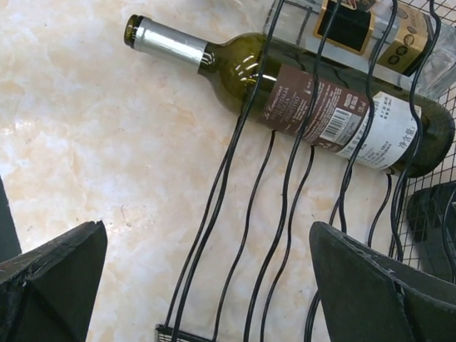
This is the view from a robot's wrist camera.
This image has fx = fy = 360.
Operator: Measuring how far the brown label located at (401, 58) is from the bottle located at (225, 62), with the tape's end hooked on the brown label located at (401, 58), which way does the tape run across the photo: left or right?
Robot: left
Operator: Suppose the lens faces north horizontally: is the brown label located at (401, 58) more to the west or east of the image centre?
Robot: east
